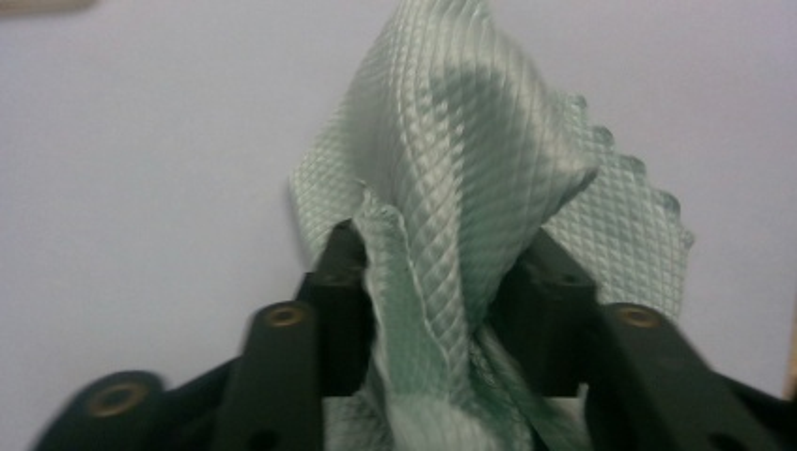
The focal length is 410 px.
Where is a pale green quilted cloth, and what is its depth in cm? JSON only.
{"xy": [455, 155], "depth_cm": 8.7}
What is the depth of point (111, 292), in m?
0.125
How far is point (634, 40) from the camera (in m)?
0.170
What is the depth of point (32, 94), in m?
0.157
